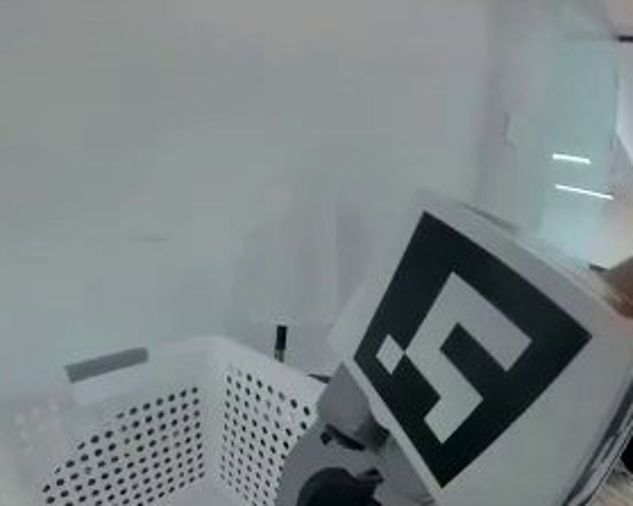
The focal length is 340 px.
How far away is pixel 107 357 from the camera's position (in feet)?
0.892

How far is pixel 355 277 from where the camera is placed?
0.831 metres

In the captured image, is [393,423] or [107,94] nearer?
[393,423]

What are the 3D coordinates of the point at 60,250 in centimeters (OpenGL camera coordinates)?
(-40.7, 3.2, -48.2)

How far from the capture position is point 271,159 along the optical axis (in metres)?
0.684

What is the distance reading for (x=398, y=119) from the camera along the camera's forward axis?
0.842 metres

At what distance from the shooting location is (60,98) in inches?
18.42

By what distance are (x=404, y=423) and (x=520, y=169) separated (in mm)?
1270

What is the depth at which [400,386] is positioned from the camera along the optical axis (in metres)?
0.089

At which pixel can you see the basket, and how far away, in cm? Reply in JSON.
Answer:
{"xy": [116, 464], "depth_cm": 26.4}

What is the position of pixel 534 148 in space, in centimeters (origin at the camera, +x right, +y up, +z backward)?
(73.1, 39.5, -115.4)

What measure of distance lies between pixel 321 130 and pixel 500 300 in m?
0.717

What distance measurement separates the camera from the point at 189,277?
0.609 m

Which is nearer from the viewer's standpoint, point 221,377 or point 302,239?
point 221,377

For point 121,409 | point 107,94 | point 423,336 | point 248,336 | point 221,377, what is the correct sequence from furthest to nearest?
point 248,336
point 107,94
point 221,377
point 121,409
point 423,336

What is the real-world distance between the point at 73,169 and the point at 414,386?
1.964 ft

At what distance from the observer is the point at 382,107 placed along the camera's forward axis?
813 millimetres

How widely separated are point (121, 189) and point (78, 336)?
26.3 cm
